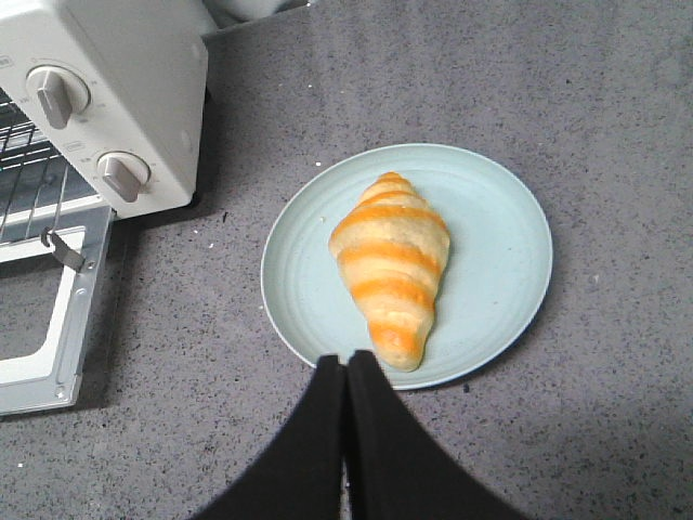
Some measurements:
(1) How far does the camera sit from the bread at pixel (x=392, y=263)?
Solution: 33.9 cm
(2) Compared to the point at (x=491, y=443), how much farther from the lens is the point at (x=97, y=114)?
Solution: 5.3 cm
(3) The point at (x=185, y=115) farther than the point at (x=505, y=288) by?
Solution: 10.0 cm
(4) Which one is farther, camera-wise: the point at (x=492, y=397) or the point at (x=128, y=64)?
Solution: the point at (x=128, y=64)
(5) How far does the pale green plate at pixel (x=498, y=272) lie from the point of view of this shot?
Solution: 36.4 cm
